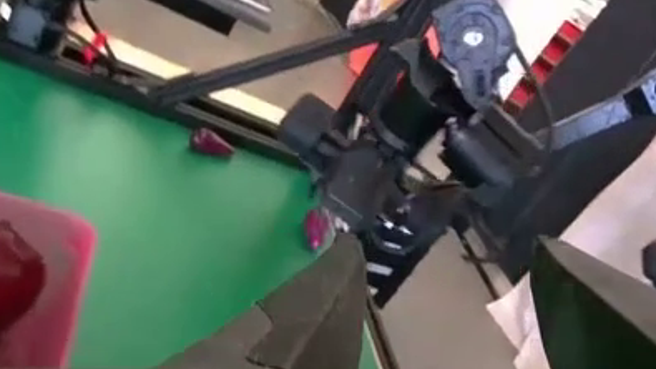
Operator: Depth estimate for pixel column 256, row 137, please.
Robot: Maybe 0.732 meters.
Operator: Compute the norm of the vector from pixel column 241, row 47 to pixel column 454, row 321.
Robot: Looks like 1.540 meters.
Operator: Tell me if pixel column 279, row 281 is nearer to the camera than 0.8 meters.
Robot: yes
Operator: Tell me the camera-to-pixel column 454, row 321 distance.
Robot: Roughly 2.194 meters.
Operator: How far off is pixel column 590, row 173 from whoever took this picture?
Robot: Around 2.483 meters.
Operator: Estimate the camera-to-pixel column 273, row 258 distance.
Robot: Roughly 0.558 meters from the viewpoint.
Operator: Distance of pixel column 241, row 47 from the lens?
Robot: Somewhere near 1.110 meters.
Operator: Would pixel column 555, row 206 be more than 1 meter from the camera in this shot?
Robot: yes
